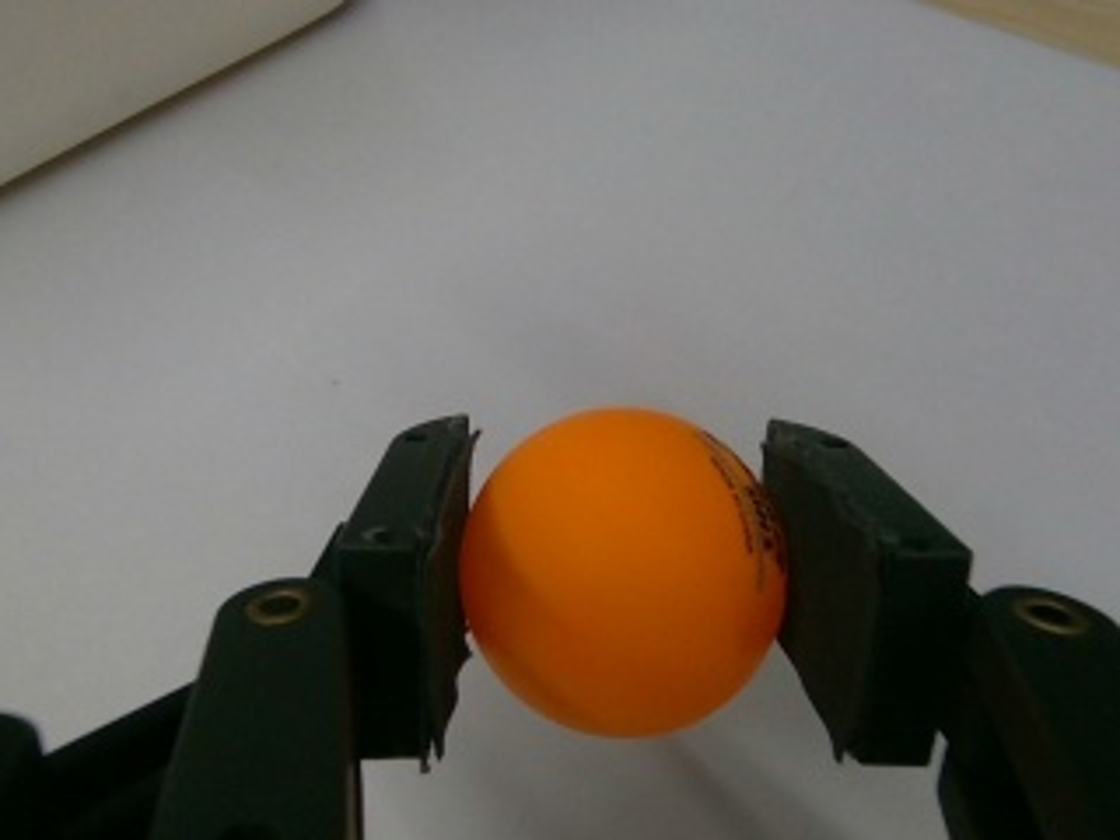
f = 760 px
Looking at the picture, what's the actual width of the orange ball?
3.3 cm.
